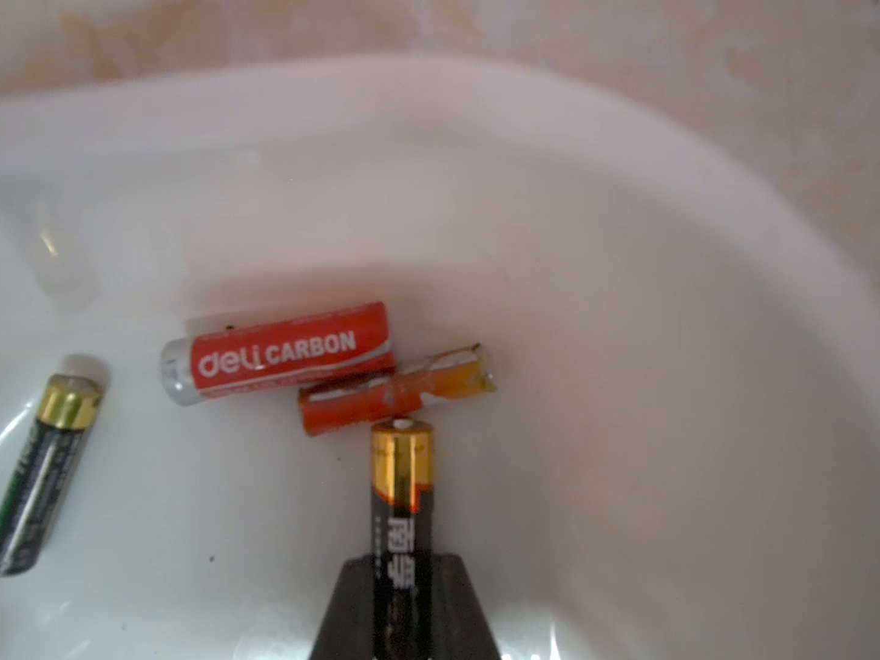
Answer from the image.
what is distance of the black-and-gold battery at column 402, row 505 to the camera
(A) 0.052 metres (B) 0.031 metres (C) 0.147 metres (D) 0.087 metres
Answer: (D) 0.087 metres
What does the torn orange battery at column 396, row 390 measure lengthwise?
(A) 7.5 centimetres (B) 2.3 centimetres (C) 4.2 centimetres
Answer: (C) 4.2 centimetres
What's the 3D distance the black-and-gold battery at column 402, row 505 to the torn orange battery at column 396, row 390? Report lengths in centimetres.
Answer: 2.3 centimetres
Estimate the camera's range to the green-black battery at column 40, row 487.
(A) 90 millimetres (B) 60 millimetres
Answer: (A) 90 millimetres
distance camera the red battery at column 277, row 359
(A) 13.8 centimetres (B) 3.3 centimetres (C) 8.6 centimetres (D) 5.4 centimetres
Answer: (C) 8.6 centimetres
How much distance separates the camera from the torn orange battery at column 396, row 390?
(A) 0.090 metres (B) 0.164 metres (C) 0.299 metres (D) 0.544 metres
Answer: (A) 0.090 metres
